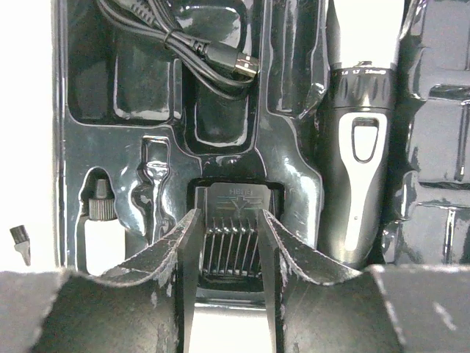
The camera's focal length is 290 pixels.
Suppose the black guard comb near (230,201) got nudged directly away from the black-and-silver clipper near (359,184). Would it move to the right or left in the image?
Answer:
left
Is the list [the black-and-silver clipper near (359,184), the black guard comb near (230,201)] already sorted by image x from largest to smallest, with x growing rightward?
Answer:
yes
